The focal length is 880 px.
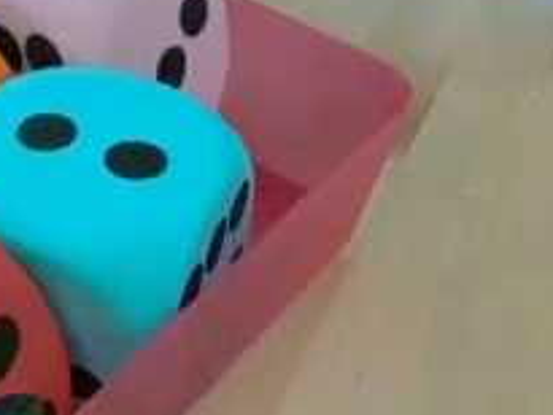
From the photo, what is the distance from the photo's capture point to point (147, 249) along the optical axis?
0.219 m

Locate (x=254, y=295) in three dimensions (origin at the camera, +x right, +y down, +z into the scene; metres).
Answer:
(-0.007, 0.028, 0.273)

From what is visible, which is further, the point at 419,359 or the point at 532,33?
the point at 532,33

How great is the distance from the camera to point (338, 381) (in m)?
0.297

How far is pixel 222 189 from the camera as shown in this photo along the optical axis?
237 millimetres

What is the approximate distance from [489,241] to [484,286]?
2.5 centimetres

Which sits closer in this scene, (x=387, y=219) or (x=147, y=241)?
(x=147, y=241)

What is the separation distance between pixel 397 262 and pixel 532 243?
0.193 feet

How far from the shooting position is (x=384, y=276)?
0.333 meters

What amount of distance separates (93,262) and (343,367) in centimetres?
11.8

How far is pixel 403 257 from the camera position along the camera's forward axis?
341 mm

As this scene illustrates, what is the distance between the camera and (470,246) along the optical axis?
35.0 centimetres

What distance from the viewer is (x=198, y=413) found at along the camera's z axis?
28.3 centimetres

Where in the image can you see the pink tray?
(330,195)

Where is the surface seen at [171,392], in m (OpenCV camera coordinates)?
(-0.031, 0.055, 0.256)

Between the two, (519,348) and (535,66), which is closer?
(519,348)

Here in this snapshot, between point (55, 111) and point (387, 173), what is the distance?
17.3 centimetres

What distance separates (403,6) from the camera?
468mm
